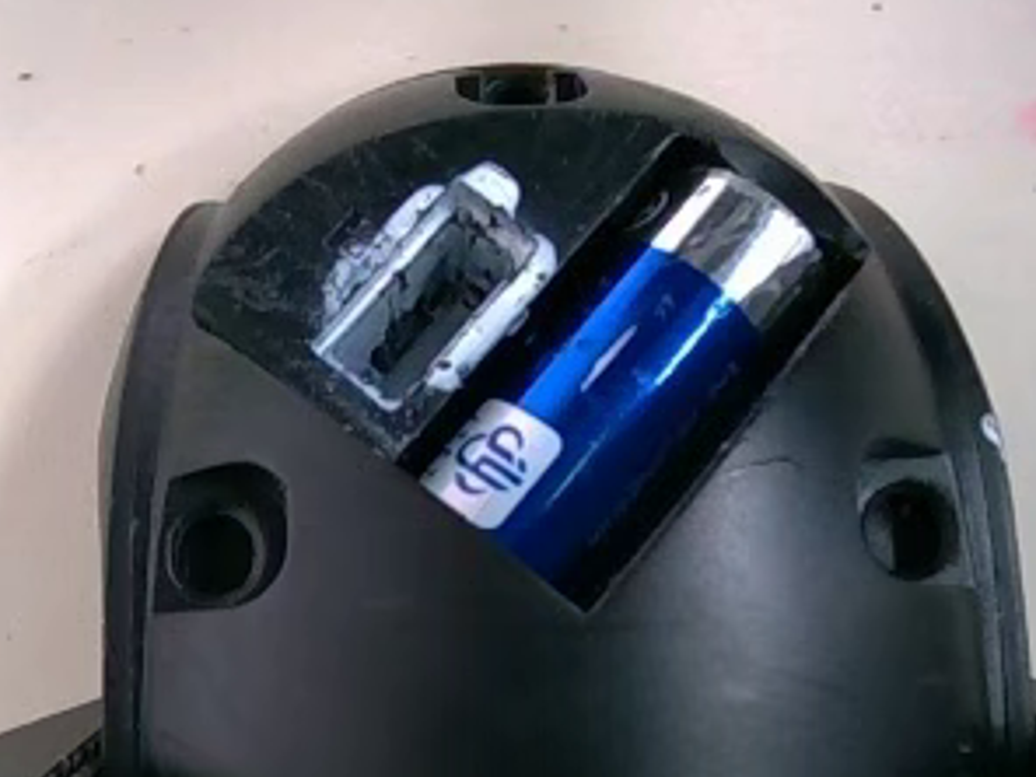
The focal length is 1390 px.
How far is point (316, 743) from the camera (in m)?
0.080
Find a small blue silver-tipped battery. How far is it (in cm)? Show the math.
Position in the image: (540, 470)
Edges: (494, 531), (776, 196)
Apparent size = √((776 − 494)² + (531 − 196)²) = 438 px
Actual size ≈ 2.6 cm
Depth = focal length × actual size ÷ apparent size = 1390 × 2.6 ÷ 438 = 8.3 cm
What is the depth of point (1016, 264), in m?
0.114
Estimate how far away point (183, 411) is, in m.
0.083
